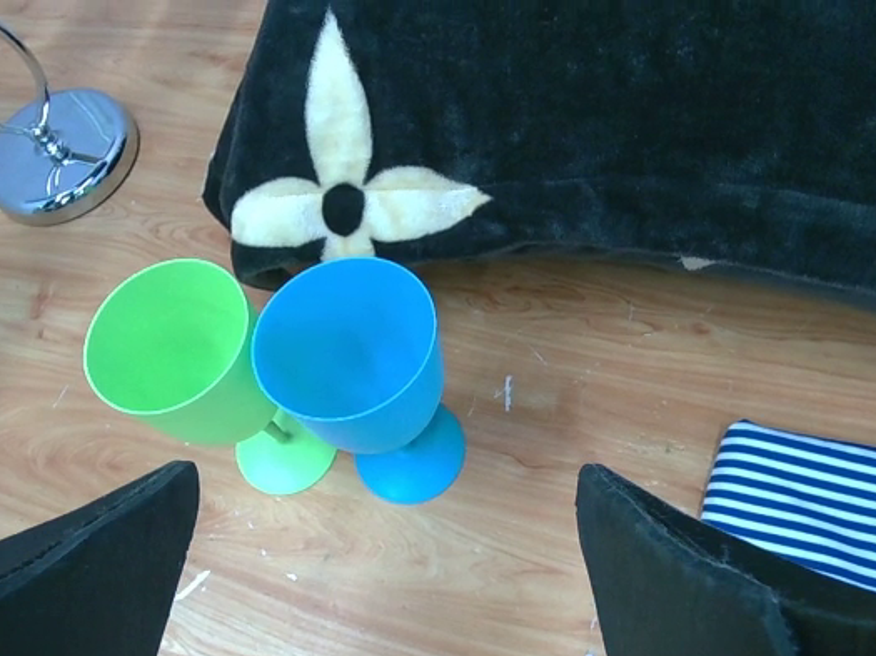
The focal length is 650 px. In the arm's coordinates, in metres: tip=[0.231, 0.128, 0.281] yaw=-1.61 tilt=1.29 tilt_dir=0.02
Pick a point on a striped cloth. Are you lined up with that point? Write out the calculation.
Striped cloth: at (860, 513)
Spot straight below the gripper: (480, 608)
Error right in the image ≈ 0.217 m
Error up in the image ≈ 0.046 m
Image right, in the arm's axes = (cos(yaw), sin(yaw)) = (cos(-1.61), sin(-1.61)) = (-0.039, -0.999)
Image up, in the arm's axes = (-sin(yaw), cos(yaw)) = (0.999, -0.039)
Move = error right × image right + error up × image up = 0.217 × (-0.039, -0.999) + 0.046 × (0.999, -0.039) = (0.037, -0.219) m
New position = tip + move = (0.231, 0.128) + (0.037, -0.219) = (0.268, -0.091) m
Distance to move = √(0.037² + (-0.219)²) = 0.222 m
Lined up (within 0.02 m)? 0.222 ≥ 0.02, so no
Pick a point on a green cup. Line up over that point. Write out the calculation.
Green cup: at (167, 346)
Spot straight below the gripper: (480, 608)
Error right in the image ≈ -0.157 m
Error up in the image ≈ 0.126 m
Image right, in the arm's axes = (cos(yaw), sin(yaw)) = (cos(-1.61), sin(-1.61)) = (-0.039, -0.999)
Image up, in the arm's axes = (-sin(yaw), cos(yaw)) = (0.999, -0.039)
Move = error right × image right + error up × image up = -0.157 × (-0.039, -0.999) + 0.126 × (0.999, -0.039) = (0.132, 0.152) m
New position = tip + move = (0.231, 0.128) + (0.132, 0.152) = (0.363, 0.280) m
Distance to move = √(0.132² + 0.152²) = 0.201 m
Lined up before moving (within 0.02 m)? 0.201 ≥ 0.02, so no
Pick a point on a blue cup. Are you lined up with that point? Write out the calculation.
Blue cup: at (344, 346)
Spot straight below the gripper: (480, 608)
Error right in the image ≈ -0.060 m
Error up in the image ≈ 0.125 m
Image right, in the arm's axes = (cos(yaw), sin(yaw)) = (cos(-1.61), sin(-1.61)) = (-0.039, -0.999)
Image up, in the arm's axes = (-sin(yaw), cos(yaw)) = (0.999, -0.039)
Move = error right × image right + error up × image up = -0.060 × (-0.039, -0.999) + 0.125 × (0.999, -0.039) = (0.127, 0.055) m
New position = tip + move = (0.231, 0.128) + (0.127, 0.055) = (0.358, 0.183) m
Distance to move = √(0.127² + 0.055²) = 0.138 m
Lined up (within 0.02 m)? 0.138 ≥ 0.02, so no
